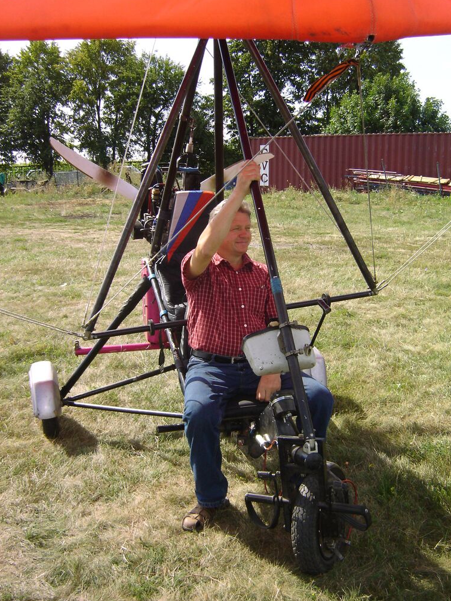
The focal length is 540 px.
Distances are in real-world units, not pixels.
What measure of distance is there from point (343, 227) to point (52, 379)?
1920mm

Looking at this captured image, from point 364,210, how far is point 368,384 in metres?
11.1

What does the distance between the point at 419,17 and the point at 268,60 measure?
25678 millimetres

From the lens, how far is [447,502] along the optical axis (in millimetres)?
2561

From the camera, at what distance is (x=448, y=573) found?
7.02 feet

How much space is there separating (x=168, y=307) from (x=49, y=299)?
3262 millimetres

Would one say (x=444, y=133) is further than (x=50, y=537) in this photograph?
Yes

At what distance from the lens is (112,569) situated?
2.20 meters

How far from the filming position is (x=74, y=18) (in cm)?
191

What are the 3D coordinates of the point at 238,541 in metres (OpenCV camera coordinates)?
(0.06, 1.06, 2.36)

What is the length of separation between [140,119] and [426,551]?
27705mm

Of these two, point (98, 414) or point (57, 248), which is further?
point (57, 248)

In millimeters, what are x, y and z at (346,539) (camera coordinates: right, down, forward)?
(493, 970, 2185)

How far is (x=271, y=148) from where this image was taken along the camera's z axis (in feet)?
62.5

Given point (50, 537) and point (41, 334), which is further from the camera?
point (41, 334)

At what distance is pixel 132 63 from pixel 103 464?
1281 inches

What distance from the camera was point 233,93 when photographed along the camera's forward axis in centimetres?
261

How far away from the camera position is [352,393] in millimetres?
3717

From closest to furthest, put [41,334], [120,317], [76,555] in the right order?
[76,555] → [120,317] → [41,334]

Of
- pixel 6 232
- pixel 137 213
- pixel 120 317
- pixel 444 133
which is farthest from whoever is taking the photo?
pixel 444 133

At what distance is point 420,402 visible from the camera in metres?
3.57

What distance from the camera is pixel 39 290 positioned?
652cm

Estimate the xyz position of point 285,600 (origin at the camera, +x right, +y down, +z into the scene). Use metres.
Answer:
(0.23, 1.13, 2.03)
